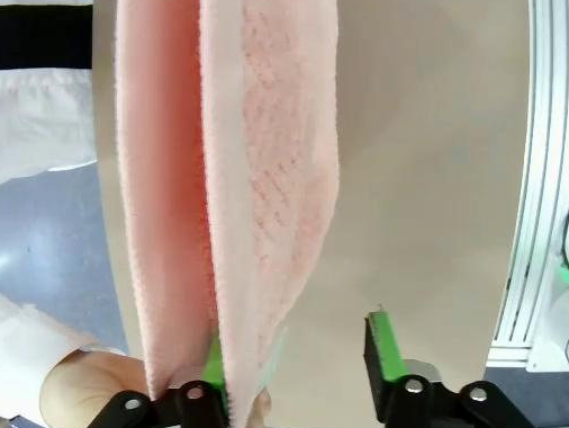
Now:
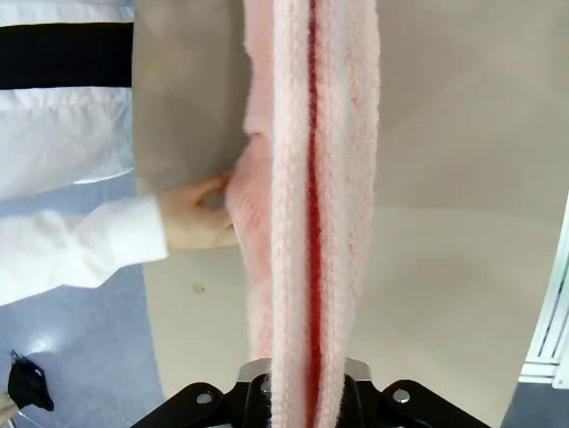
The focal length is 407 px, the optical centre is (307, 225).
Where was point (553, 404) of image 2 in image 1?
[538, 389]
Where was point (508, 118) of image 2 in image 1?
[456, 105]
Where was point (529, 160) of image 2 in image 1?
[479, 145]
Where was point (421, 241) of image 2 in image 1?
[375, 230]
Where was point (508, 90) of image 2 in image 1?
[455, 77]
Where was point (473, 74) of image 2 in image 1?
[419, 63]
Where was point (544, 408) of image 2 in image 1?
[529, 393]
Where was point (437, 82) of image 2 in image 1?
[383, 73]
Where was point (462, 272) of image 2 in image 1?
[419, 258]
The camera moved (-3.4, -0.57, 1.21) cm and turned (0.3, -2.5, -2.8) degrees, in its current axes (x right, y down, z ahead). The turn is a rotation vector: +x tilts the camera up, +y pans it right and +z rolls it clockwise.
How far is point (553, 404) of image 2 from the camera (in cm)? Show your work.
Same point in image 1: (538, 389)
Lens distortion: too large to triangulate
Estimated depth ~ 147.7 cm
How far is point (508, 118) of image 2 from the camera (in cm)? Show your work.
Same point in image 1: (456, 105)
Lens distortion: too large to triangulate
Estimated depth ~ 42.7 cm
